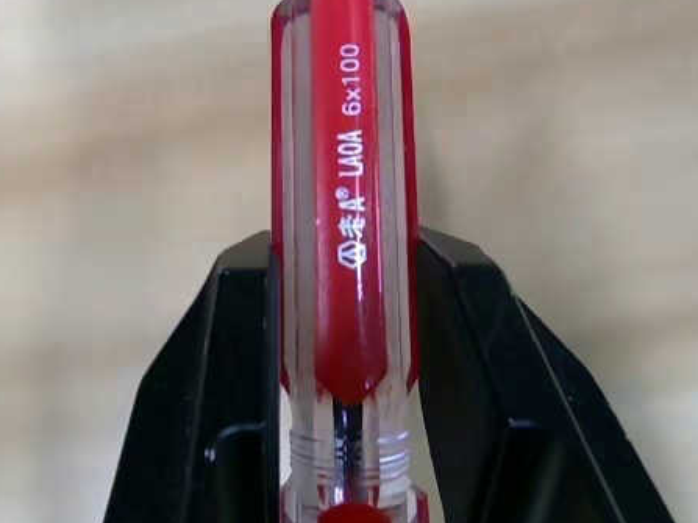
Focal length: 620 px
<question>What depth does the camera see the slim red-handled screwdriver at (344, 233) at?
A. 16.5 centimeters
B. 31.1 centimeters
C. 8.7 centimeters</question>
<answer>C</answer>
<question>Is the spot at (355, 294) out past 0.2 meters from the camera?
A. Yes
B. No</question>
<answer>B</answer>
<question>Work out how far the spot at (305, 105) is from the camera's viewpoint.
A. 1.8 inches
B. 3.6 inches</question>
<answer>B</answer>
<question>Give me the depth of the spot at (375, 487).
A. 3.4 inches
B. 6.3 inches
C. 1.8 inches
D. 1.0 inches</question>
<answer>A</answer>
